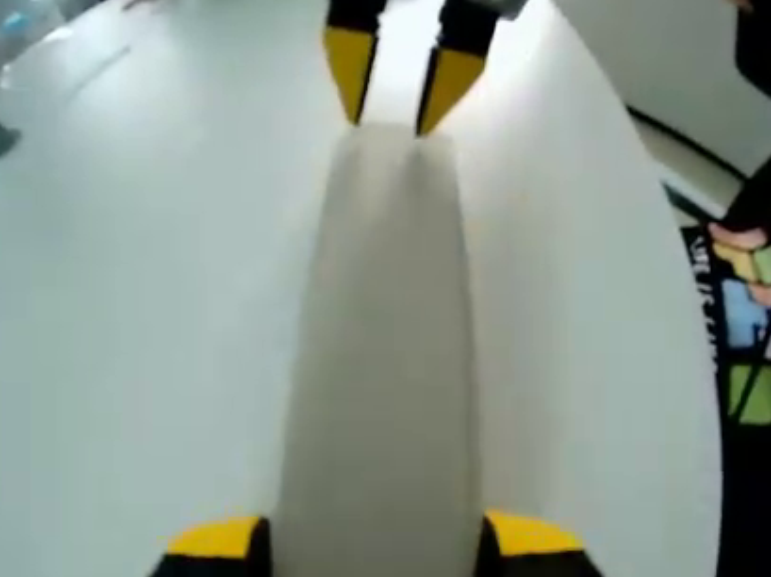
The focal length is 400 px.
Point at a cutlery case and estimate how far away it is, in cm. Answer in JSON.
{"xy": [379, 447], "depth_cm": 10.5}
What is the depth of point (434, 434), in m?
0.11
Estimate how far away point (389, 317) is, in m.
0.13
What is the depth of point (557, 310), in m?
0.17
